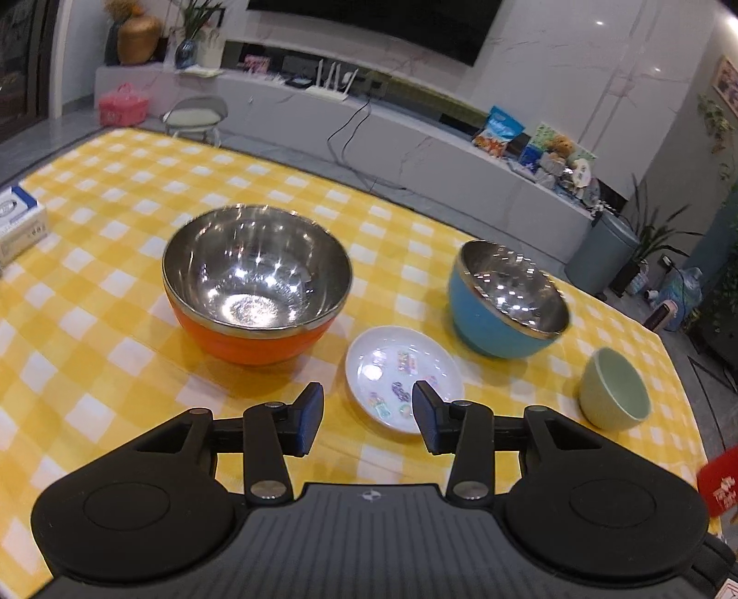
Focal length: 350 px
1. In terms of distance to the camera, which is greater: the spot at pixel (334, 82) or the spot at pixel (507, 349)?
the spot at pixel (334, 82)
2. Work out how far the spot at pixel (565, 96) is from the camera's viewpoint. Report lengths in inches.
52.1 inches
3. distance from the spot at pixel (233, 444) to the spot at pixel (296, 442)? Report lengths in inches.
0.8 inches
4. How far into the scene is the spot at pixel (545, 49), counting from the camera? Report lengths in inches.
46.8 inches
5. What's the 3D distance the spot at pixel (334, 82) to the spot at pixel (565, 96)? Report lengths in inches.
47.7 inches
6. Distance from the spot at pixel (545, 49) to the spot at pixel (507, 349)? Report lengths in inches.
70.0 inches
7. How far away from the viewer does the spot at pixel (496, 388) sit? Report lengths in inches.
11.7 inches
